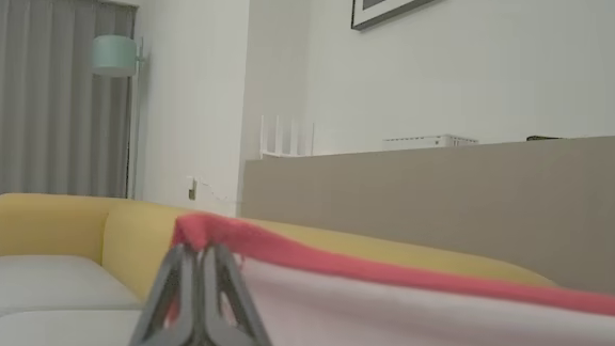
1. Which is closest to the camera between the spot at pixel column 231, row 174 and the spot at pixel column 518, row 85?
spot at pixel column 518, row 85
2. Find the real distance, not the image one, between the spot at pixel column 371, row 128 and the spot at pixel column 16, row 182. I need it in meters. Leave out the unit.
2.62
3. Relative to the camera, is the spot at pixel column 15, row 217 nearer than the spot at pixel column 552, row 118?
no
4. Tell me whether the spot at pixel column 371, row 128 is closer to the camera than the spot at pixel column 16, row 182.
yes
